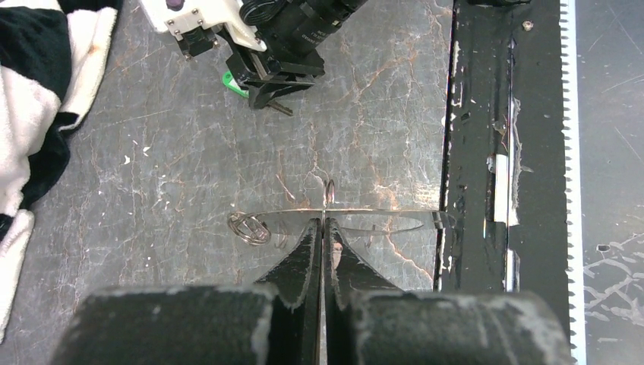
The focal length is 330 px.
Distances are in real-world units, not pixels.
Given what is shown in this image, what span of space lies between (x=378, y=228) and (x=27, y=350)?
0.375 meters

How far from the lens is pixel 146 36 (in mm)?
417

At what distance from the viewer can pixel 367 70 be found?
0.374 m

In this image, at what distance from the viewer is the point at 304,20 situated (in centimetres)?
24.1

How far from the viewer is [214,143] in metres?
0.369

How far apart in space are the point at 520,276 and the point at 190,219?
331mm

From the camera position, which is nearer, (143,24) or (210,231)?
(210,231)

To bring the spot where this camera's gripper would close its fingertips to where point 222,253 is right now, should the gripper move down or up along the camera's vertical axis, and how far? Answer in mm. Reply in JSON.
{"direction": "down", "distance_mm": 53}

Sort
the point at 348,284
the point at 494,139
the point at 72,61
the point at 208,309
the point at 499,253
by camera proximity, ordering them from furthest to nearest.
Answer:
the point at 72,61
the point at 494,139
the point at 499,253
the point at 348,284
the point at 208,309

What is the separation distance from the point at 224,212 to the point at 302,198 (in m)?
0.085

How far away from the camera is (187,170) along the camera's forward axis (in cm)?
36.3

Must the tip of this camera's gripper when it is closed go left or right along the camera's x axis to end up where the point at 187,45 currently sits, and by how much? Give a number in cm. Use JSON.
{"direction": "left", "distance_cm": 8.7}

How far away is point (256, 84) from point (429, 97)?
192 mm

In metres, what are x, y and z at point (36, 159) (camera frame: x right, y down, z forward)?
(-0.326, -0.027, 0.364)

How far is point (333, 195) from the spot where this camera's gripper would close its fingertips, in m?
0.192

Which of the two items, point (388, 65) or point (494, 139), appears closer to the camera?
point (494, 139)

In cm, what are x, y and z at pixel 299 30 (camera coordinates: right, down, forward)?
(-2.1, -11.6, 24.7)

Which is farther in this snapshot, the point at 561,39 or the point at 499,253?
the point at 561,39

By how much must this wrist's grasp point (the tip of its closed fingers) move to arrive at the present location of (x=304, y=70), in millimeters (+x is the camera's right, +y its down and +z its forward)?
(-17, -116, 132)

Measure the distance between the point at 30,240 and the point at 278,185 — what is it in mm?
283

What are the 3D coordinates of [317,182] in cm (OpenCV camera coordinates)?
(-1.1, -0.1, 34.6)

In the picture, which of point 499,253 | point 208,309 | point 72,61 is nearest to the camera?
point 208,309

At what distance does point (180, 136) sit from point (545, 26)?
43.0 cm

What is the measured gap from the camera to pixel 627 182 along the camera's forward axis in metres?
0.313

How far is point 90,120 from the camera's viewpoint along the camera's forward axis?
392mm

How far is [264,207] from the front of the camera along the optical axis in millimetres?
344

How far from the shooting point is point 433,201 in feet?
1.080
